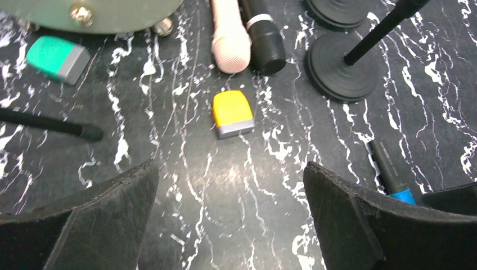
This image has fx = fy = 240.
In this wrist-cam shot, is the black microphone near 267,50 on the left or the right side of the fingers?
right
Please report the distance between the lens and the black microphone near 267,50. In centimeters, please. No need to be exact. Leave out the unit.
30
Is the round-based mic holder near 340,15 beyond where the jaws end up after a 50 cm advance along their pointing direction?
no
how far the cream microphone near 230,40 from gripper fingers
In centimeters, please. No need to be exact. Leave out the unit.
19
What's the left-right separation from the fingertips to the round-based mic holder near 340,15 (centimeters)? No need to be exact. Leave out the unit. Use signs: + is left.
-17
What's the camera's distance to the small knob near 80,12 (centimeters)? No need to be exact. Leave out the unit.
25
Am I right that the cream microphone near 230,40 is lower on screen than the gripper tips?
no
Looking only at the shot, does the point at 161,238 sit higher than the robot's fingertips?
no
